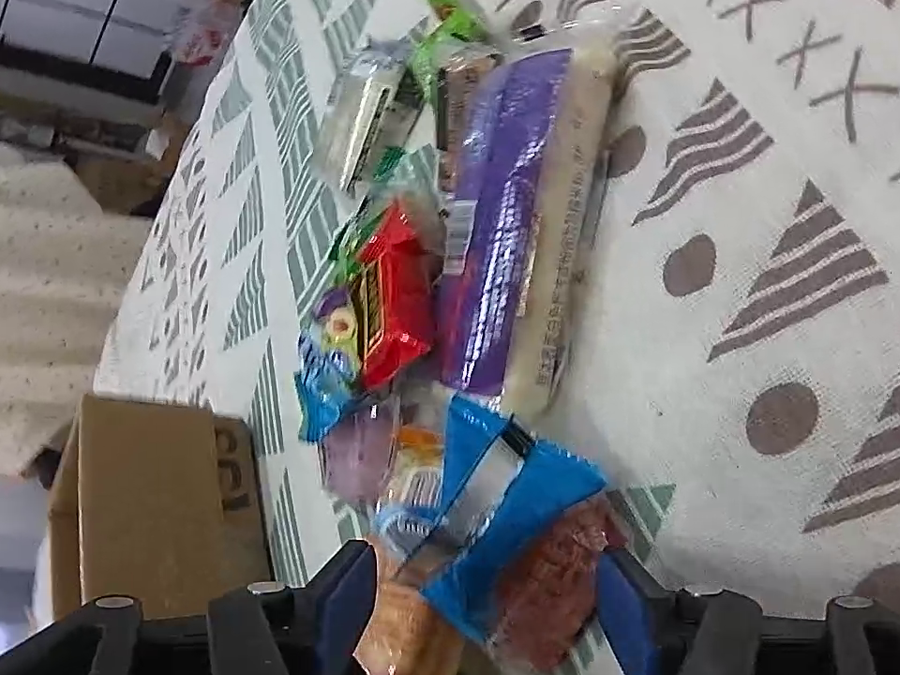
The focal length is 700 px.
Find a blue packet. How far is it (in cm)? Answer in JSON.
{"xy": [507, 484], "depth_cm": 16.6}
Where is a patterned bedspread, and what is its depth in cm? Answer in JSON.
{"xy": [897, 302], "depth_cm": 12.3}
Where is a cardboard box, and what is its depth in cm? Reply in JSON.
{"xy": [153, 514], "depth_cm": 29.6}
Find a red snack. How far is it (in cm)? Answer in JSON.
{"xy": [393, 289], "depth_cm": 20.7}
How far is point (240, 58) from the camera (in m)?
0.526
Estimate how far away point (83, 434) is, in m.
0.297
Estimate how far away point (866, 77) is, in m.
0.129
